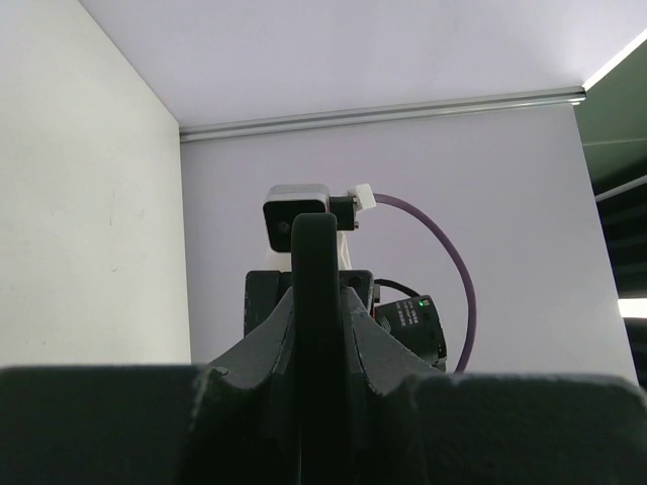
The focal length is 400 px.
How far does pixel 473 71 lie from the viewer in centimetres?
78.0

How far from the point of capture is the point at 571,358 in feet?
2.71

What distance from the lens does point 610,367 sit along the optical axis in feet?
2.70

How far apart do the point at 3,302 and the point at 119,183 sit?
0.27m

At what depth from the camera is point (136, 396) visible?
0.107ft

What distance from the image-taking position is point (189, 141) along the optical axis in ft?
2.99

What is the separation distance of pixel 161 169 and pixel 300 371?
2.347 feet

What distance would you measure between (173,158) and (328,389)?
788 mm

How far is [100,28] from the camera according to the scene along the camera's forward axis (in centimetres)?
56.3

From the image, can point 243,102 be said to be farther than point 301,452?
Yes

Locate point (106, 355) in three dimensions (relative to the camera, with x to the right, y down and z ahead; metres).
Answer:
(-0.271, 0.131, 0.486)

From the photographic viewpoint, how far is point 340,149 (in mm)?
915

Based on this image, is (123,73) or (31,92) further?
(123,73)

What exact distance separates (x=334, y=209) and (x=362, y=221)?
630 millimetres

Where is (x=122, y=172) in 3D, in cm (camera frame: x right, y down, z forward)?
(-29.7, -11.2, 57.6)

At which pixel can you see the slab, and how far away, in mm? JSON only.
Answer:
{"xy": [315, 254], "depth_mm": 103}

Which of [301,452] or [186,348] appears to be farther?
[186,348]

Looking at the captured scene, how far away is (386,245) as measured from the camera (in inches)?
34.56
